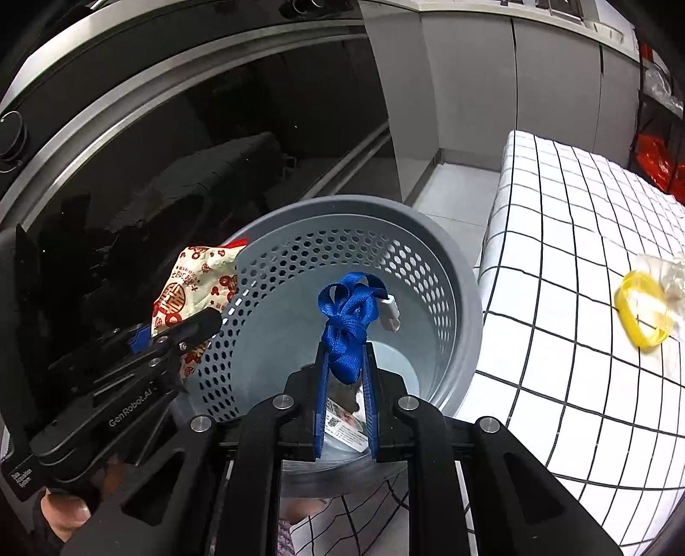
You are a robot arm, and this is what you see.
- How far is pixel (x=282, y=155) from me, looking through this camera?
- 13.8 inches.
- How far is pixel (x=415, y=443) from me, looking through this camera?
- 2.4 inches.
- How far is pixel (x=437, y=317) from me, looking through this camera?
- 8.9 inches.
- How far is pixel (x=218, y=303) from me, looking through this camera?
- 6.5 inches.
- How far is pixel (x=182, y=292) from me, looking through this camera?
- 5.6 inches.
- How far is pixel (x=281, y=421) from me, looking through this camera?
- 2.7 inches.
